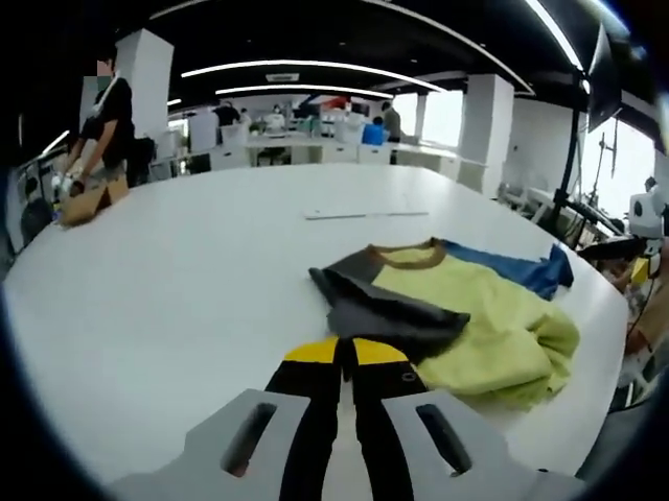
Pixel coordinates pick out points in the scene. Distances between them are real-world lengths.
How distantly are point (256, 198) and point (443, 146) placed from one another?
5.08 meters

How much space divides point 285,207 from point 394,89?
21.433 feet

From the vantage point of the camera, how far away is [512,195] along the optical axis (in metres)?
2.39

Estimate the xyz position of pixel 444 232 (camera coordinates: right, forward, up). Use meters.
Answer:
(0.206, 0.420, 0.030)

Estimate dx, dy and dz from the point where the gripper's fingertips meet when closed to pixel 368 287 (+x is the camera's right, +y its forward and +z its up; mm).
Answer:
(28, 103, 8)

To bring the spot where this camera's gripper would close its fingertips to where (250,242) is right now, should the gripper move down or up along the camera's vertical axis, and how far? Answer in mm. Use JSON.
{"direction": "up", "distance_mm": 58}

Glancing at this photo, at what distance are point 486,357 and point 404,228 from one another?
30.9 centimetres

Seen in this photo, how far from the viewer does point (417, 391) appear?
6.3cm

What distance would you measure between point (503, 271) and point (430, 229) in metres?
0.18

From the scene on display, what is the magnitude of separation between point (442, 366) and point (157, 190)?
38.34 inches

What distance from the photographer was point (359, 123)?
7.141 ft

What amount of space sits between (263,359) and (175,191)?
0.72 metres

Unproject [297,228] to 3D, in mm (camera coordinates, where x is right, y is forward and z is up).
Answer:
(-84, 394, 34)

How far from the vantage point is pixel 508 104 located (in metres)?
2.56

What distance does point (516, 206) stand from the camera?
230.7 cm

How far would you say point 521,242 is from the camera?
0.41m

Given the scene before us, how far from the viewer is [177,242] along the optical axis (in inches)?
12.61

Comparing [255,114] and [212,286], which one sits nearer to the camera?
[212,286]

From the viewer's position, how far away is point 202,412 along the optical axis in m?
0.11

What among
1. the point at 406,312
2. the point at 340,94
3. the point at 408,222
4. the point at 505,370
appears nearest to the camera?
the point at 505,370

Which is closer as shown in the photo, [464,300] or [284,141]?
[464,300]

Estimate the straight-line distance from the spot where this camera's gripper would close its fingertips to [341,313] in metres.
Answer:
0.09

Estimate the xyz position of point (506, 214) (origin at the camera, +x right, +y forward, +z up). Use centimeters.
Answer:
(53.0, 57.7, 10.6)

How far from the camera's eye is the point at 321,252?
1.083ft

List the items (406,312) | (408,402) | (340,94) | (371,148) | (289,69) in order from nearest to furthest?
(408,402) → (406,312) → (371,148) → (289,69) → (340,94)

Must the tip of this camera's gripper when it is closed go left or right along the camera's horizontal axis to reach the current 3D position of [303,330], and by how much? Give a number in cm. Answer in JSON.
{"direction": "left", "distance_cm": 3.7}

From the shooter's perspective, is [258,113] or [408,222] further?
[258,113]
